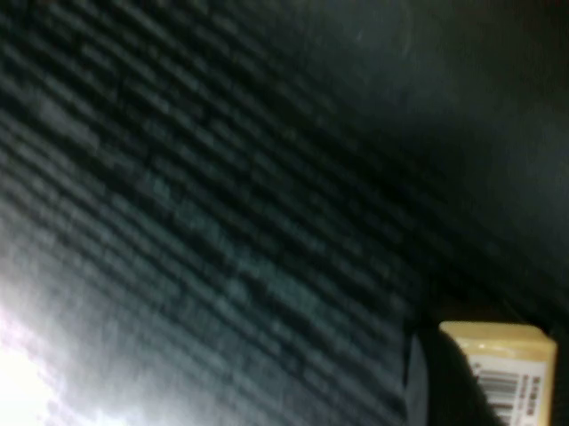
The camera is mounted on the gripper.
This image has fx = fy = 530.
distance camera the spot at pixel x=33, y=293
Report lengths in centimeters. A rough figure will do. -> 11 cm
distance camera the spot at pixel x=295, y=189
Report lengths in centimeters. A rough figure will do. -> 11 cm
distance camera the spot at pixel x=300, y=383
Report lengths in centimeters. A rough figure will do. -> 12 cm
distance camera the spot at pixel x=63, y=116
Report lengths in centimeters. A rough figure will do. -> 11 cm
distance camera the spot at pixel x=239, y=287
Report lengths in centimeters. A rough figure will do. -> 11 cm
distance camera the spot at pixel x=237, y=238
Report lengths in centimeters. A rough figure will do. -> 11 cm
